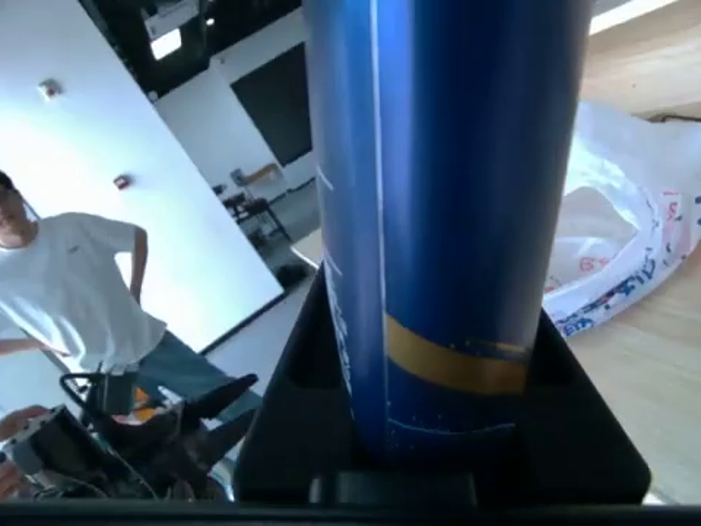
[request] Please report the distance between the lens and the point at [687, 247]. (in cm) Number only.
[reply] 36.9
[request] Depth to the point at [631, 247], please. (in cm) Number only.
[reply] 35.8
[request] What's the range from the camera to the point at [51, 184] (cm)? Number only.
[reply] 317.8
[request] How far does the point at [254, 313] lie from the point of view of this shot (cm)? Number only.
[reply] 354.0
